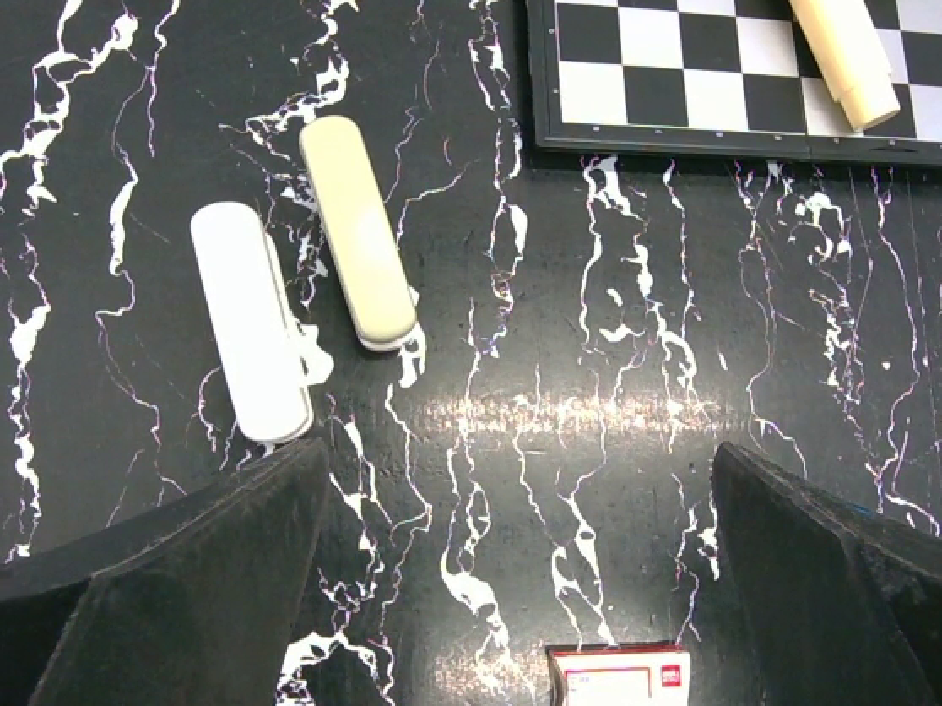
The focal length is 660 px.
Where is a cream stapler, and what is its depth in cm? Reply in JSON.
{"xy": [358, 230], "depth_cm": 29.6}
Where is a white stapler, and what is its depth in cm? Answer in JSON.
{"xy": [250, 321], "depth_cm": 28.0}
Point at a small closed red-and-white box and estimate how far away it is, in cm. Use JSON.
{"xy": [620, 693], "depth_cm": 31.4}
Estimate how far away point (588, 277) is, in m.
0.359
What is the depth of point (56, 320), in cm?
30.9
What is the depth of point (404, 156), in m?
0.352
